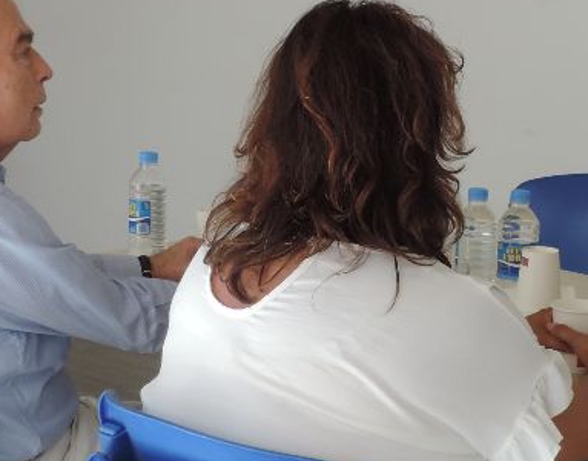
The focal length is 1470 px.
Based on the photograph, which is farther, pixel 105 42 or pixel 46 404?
pixel 105 42

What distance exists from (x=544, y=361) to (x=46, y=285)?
0.81m

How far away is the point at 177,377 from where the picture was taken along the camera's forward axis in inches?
67.6

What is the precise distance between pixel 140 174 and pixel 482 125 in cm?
162

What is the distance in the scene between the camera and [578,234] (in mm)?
3236

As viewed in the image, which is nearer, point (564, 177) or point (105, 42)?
point (564, 177)

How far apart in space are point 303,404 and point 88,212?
4.63 metres

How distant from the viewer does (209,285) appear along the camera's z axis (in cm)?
173

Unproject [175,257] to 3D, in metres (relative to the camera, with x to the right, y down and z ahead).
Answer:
(-0.21, 0.05, 2.66)

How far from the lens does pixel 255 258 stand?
167cm

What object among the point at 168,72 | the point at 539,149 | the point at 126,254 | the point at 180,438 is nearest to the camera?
the point at 180,438

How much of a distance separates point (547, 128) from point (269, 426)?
3.02m

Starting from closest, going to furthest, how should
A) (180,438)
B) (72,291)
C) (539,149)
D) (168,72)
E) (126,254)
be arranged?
1. (180,438)
2. (72,291)
3. (126,254)
4. (539,149)
5. (168,72)

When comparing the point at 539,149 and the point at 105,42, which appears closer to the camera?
the point at 539,149

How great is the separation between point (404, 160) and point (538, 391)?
0.30 m

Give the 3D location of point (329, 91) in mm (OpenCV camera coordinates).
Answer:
(40, -155, 1647)

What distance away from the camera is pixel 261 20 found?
17.4ft

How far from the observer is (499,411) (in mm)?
1599

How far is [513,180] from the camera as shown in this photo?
4.59 m

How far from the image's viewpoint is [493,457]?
161 cm

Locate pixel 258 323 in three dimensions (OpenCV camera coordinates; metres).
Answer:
(-0.04, 0.10, 1.64)

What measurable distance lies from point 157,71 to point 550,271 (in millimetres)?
3479

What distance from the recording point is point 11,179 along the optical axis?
6.53 metres
